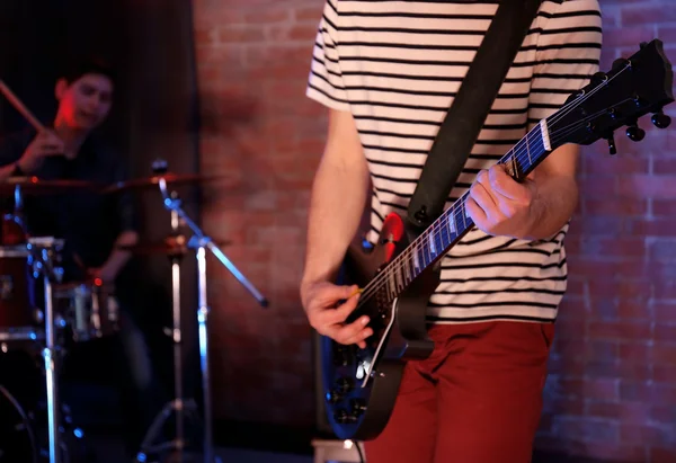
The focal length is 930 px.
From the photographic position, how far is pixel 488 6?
191cm

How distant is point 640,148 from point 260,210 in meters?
1.72

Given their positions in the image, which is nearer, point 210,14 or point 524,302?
point 524,302

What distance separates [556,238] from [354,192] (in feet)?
1.72

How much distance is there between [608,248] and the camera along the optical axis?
3682mm

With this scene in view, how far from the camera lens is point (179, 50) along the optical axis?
4.30 metres

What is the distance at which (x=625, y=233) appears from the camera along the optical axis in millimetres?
3656

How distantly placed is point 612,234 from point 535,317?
1.99 meters

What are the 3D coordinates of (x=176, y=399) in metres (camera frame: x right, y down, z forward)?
(-0.73, 0.75, 4.20)

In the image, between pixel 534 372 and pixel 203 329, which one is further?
pixel 203 329

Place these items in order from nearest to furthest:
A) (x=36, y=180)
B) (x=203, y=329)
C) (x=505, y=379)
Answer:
(x=505, y=379) < (x=36, y=180) < (x=203, y=329)

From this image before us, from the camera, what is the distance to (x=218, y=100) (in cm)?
439

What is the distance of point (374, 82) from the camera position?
2.02 metres

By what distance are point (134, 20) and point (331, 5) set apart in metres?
2.29

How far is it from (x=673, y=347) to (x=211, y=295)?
2112mm

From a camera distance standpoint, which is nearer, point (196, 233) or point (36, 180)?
point (36, 180)

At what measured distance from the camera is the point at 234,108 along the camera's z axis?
4.36 metres

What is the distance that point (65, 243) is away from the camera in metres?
4.01

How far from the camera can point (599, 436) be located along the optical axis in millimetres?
3783

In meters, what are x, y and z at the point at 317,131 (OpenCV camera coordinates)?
(-0.09, -0.45, 4.19)

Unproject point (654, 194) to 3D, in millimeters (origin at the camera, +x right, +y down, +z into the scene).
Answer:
(1218, -143, 3598)

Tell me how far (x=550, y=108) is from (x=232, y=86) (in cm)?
271

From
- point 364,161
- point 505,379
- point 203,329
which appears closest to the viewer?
point 505,379
